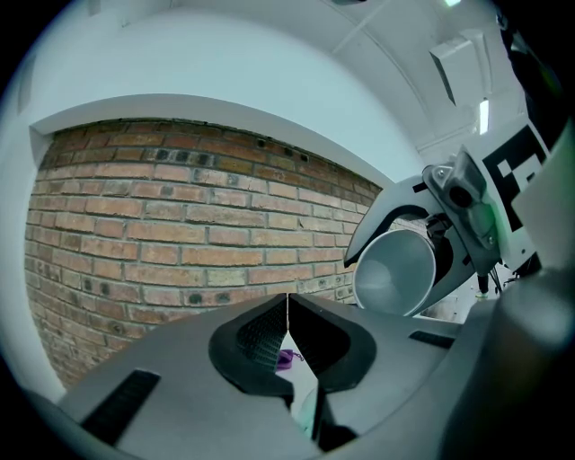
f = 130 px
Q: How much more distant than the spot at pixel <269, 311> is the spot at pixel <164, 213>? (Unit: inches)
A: In this image, the spot at pixel <164, 213> is behind the spot at pixel <269, 311> by roughly 8.5 inches.
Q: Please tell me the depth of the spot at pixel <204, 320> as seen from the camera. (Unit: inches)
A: The photo places the spot at pixel <204, 320> at a depth of 2.5 inches.
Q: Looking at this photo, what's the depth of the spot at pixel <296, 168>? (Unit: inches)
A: The spot at pixel <296, 168> sits 20.4 inches from the camera.
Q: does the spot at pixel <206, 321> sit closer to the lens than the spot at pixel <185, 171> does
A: yes
